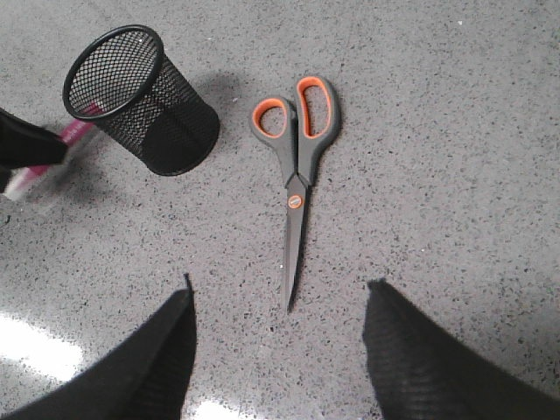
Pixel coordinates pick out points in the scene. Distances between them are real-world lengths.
- Euclidean the spot at (314, 303)–the spot at (291, 283): 21 mm.
- the spot at (180, 301) camera depth: 104 mm.
- the spot at (123, 247) to the spot at (180, 301) straight line: 295 mm.
